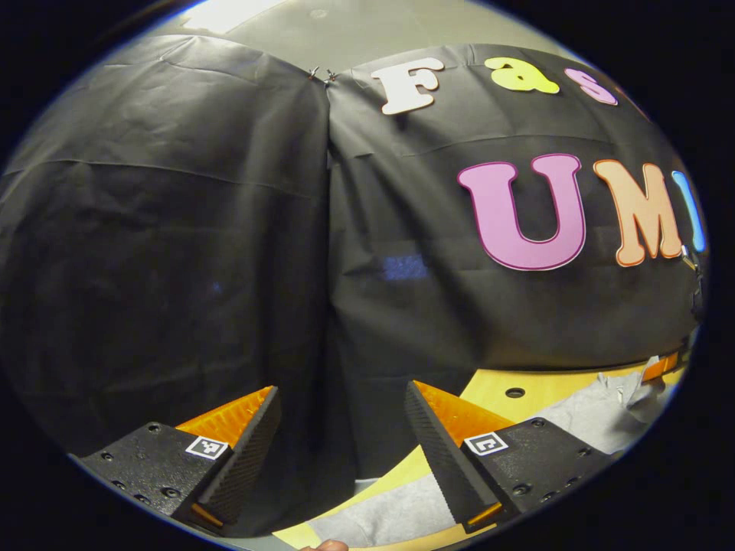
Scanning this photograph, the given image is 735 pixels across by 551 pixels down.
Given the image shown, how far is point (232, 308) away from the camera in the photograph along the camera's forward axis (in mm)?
353

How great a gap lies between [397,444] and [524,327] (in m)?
0.609

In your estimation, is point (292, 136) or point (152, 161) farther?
point (292, 136)

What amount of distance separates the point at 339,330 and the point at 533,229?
2.007 feet

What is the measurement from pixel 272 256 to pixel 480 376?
2.054 feet

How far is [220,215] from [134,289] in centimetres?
20.6

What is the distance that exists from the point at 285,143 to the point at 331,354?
66.0 centimetres

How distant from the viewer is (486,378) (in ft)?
1.819

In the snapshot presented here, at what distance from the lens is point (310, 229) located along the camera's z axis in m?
0.574

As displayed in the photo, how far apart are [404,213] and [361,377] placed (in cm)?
55.5

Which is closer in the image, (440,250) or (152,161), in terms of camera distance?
(152,161)

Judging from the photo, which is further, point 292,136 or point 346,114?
point 346,114

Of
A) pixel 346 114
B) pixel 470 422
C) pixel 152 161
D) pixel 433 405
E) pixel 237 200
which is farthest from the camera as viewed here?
pixel 346 114

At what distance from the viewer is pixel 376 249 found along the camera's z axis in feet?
2.204

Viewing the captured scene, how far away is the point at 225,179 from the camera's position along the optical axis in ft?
1.181

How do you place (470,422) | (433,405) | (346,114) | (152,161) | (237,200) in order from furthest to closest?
1. (346,114)
2. (237,200)
3. (152,161)
4. (433,405)
5. (470,422)

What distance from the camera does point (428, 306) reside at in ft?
2.113

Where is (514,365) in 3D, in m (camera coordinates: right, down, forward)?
(0.427, 0.283, 0.562)

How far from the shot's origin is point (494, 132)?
1.586 feet

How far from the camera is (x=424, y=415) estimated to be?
104mm

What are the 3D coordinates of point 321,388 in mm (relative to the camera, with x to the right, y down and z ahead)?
(-123, 360, 611)

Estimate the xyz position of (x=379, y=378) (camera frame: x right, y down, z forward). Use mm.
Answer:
(42, 346, 669)

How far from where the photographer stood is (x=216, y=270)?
33.8 cm
